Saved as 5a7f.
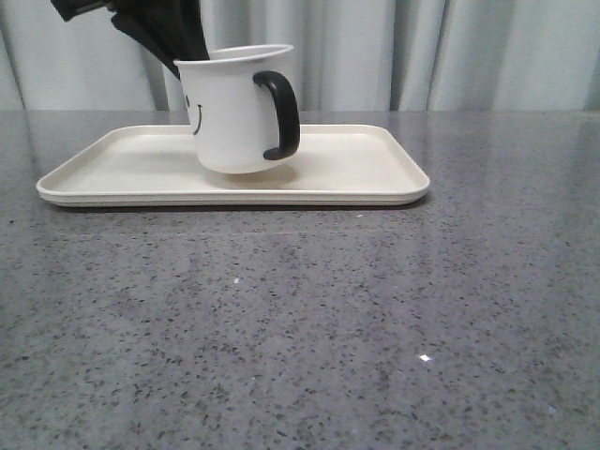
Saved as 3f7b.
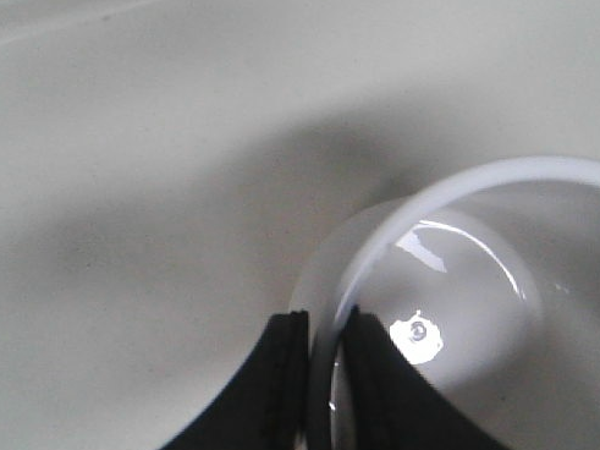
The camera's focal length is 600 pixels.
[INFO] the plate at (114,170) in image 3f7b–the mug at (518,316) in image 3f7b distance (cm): 13.8
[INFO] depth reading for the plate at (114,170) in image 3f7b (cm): 19.7
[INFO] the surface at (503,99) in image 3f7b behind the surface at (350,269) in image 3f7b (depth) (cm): 11.8
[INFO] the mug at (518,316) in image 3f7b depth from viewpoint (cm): 18.8
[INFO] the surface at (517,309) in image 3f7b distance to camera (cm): 18.8
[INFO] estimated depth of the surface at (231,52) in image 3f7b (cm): 20.8
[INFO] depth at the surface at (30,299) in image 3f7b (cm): 19.0
